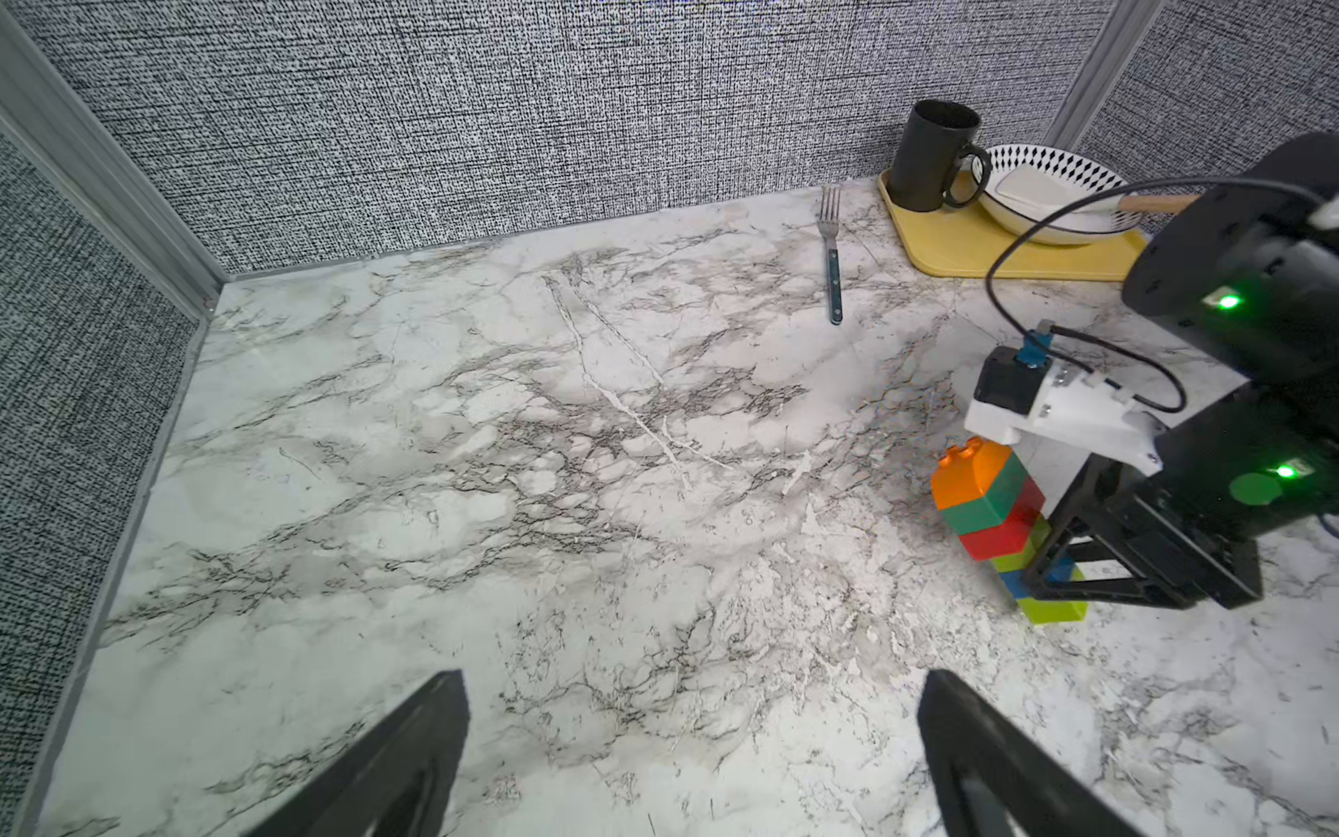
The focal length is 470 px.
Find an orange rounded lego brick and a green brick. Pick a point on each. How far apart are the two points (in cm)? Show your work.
Orange rounded lego brick: pixel (973, 463), depth ≈ 28.2 cm
Green brick: pixel (973, 515), depth ≈ 28.3 cm
Difference across the image ≈ 3.0 cm
Depth difference = 28.3 - 28.2 = 0.1 cm
Distance = √(difference across the image² + depth difference²) = √(3.0² + 0.1²) = 3.0 cm
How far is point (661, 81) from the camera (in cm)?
49.4
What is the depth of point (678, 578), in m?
0.330
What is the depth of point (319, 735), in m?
0.271
